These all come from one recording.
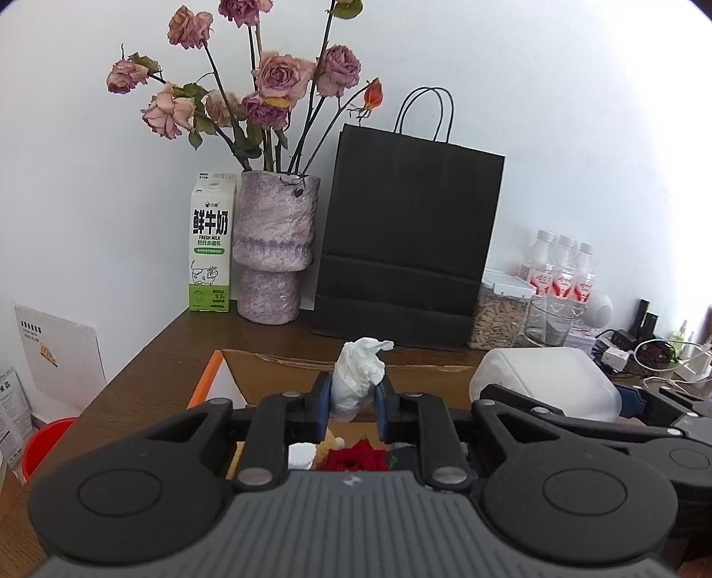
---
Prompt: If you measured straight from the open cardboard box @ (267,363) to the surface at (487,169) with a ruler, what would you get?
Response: 15.9 inches

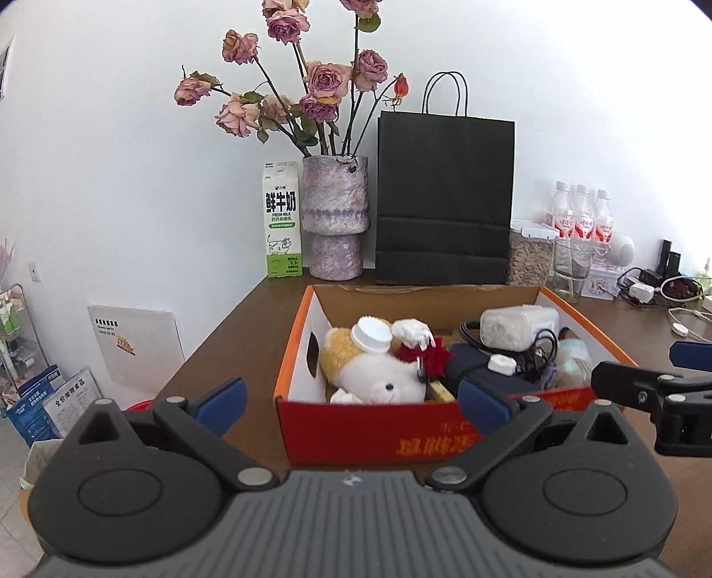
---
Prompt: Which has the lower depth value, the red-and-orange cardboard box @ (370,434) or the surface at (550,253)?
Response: The red-and-orange cardboard box @ (370,434)

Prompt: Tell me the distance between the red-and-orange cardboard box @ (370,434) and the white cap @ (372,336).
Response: 4.1 inches

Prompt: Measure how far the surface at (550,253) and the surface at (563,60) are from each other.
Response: 18.6 inches

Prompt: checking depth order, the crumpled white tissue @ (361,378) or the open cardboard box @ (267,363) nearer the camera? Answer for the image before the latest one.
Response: The crumpled white tissue

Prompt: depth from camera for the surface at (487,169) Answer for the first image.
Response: 17.5 inches

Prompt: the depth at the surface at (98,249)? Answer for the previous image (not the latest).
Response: 23.4 inches

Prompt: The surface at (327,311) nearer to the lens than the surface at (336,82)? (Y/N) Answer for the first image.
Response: N

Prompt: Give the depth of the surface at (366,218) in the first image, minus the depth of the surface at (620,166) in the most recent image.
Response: -3.5 inches

